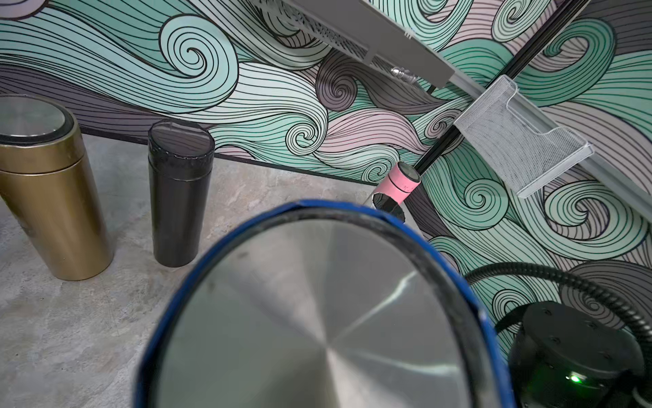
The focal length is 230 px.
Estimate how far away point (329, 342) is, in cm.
8.6
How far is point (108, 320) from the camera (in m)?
0.30
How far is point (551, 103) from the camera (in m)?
0.59
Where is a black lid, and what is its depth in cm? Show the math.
Position in the image: (182, 143)
Opposite edges: (178, 179), (183, 121)
Apparent size = √((183 − 178)² + (179 − 121)²) = 58 px
Physical size ≈ 6.4 cm
Depth = focal length × physical size ÷ apparent size = 230 × 6.4 ÷ 58 = 25.4 cm
